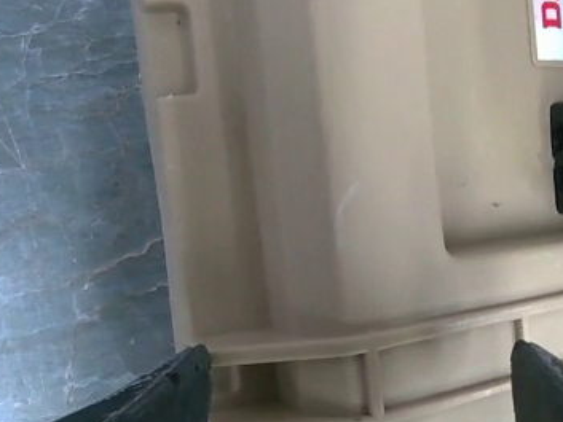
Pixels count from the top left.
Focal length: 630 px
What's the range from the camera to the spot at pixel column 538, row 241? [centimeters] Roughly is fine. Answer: 18
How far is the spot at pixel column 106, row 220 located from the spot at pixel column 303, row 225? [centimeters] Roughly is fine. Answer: 21
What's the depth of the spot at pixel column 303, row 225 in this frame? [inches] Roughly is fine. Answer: 6
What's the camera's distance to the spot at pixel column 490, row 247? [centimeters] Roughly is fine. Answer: 17
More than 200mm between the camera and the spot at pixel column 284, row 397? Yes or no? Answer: no
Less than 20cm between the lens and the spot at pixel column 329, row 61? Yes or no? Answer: yes
